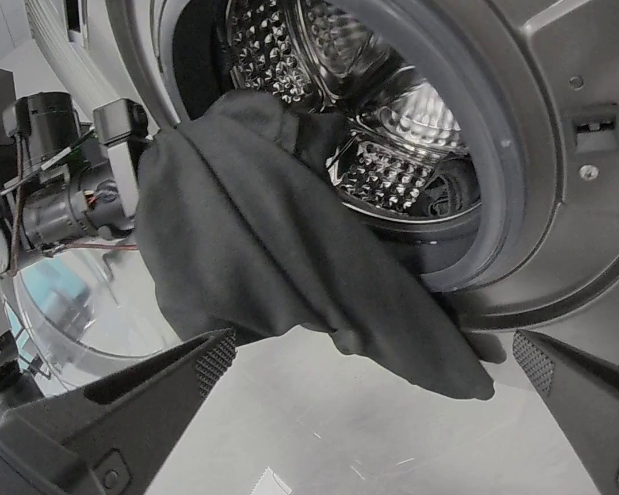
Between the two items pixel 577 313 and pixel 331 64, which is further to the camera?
pixel 331 64

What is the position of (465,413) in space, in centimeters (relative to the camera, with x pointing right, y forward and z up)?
(23.9, 43.1, -28.6)

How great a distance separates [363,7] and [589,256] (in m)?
0.17

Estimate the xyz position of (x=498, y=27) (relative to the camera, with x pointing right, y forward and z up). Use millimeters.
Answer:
(63, 70, 74)

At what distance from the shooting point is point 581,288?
144 millimetres

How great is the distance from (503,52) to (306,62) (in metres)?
0.52

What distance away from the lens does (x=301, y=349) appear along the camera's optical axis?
2.490 feet

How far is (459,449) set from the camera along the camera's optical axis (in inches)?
15.82

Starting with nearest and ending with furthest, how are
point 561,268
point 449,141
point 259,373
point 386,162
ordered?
1. point 561,268
2. point 449,141
3. point 386,162
4. point 259,373

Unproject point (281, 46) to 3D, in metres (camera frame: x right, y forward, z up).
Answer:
(-0.063, 0.455, 0.349)

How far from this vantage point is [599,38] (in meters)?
0.05

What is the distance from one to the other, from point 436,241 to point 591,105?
0.764ft

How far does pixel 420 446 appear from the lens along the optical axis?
0.45 meters

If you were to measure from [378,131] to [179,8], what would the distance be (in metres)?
0.45

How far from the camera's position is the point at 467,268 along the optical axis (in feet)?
0.66

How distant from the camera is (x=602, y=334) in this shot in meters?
0.16

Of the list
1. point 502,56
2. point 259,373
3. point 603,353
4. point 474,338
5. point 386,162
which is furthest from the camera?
point 259,373

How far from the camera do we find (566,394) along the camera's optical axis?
0.06 m

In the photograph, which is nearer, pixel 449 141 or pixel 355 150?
pixel 449 141

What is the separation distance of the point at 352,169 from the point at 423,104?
0.578ft

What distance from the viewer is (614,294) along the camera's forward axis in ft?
0.41
